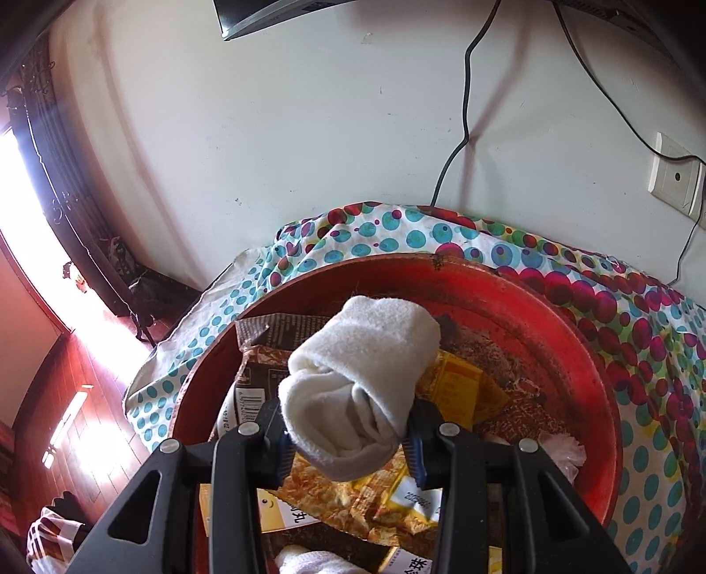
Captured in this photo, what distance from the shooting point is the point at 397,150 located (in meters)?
0.32

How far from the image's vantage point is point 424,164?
316mm

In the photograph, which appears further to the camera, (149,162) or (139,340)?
(139,340)

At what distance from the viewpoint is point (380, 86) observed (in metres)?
0.26

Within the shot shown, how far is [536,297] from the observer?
182 mm

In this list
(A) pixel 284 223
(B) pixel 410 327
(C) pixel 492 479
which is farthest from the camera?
(A) pixel 284 223

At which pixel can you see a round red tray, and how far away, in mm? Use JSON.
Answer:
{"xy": [521, 292], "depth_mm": 191}

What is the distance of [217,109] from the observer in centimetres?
38.1

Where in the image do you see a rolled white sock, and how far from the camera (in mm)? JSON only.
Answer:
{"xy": [360, 375], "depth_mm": 85}

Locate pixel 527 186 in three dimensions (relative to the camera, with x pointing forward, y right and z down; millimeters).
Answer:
(261, 222, -146)

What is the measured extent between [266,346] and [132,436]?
1.26 meters

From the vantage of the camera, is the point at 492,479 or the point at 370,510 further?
the point at 370,510

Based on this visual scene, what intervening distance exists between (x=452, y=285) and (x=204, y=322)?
0.49 metres

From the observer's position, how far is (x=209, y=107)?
0.39 m

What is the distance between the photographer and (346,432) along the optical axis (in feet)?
0.28

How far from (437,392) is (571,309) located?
0.19 metres

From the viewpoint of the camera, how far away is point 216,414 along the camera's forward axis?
0.20 metres

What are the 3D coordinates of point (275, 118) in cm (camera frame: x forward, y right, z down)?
(35.8, -12.0, -30.5)

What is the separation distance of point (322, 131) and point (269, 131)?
11.0 cm
